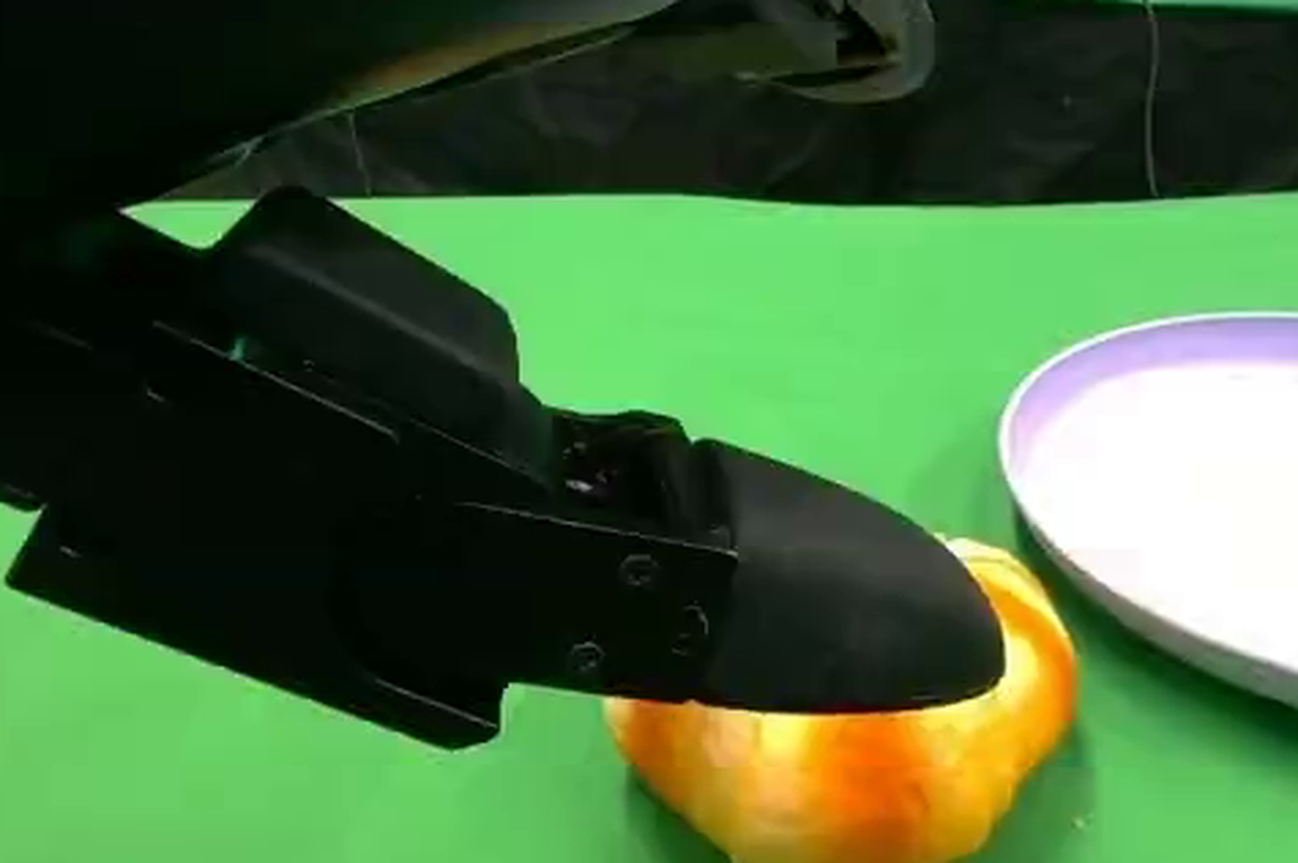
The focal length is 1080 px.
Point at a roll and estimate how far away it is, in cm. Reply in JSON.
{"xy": [853, 763], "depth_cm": 20.5}
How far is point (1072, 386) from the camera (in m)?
0.367
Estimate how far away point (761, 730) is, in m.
0.210
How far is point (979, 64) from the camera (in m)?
0.946
